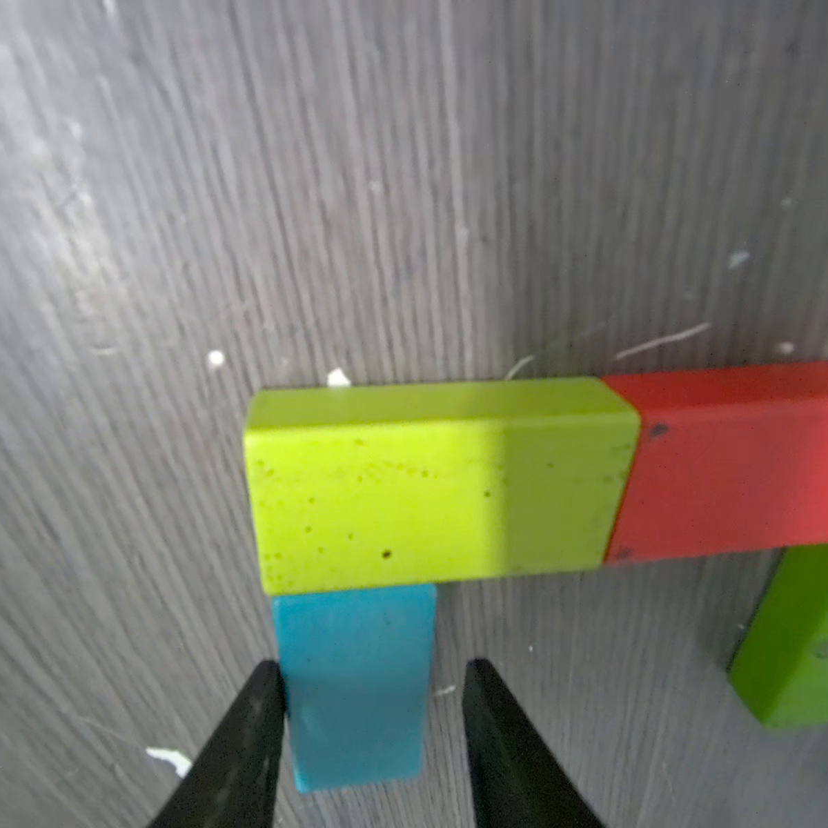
* **the red block at (819, 459) vs the teal block at (353, 688) nearest fingers:** The teal block
* **lateral move to align with the lime block at (432, 480):** Right 0.3 inches
* **range to the lime block at (432, 480):** 2.7 inches
